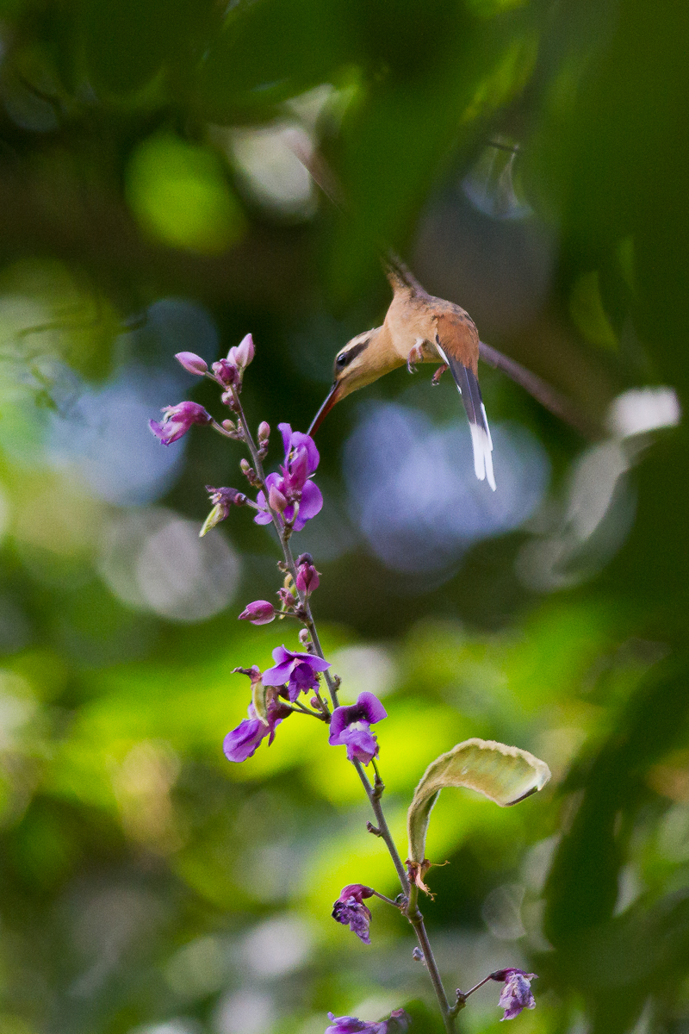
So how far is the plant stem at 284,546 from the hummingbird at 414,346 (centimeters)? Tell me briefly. Best guess: 8.2 centimetres.
